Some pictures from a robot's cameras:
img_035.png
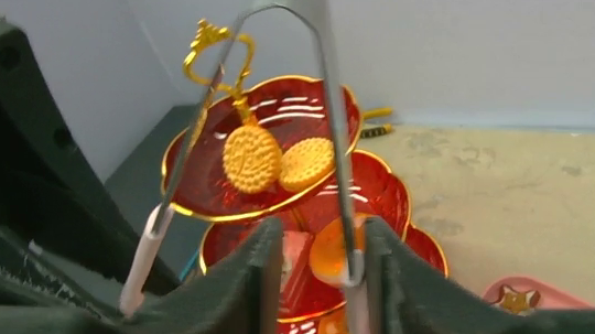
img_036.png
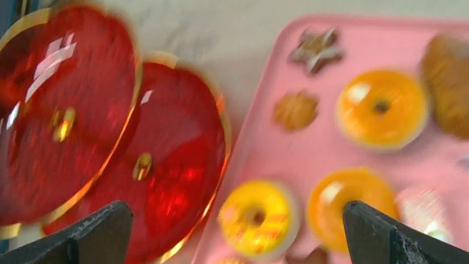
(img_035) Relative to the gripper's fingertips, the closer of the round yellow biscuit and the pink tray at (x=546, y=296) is the round yellow biscuit.
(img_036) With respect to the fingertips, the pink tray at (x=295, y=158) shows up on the right side of the frame.
